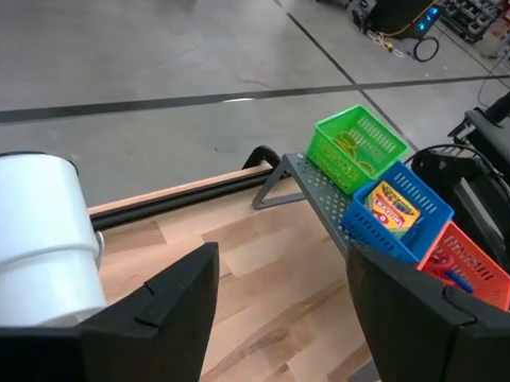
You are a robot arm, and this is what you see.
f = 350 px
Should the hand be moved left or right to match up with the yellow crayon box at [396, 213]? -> Right
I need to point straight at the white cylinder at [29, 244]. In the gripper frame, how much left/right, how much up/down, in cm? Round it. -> 19cm left / 8cm down
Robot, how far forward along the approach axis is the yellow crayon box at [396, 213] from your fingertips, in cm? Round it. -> Around 34cm
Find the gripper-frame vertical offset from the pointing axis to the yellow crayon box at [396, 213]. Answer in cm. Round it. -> 13cm down
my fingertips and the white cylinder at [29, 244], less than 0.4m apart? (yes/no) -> Yes
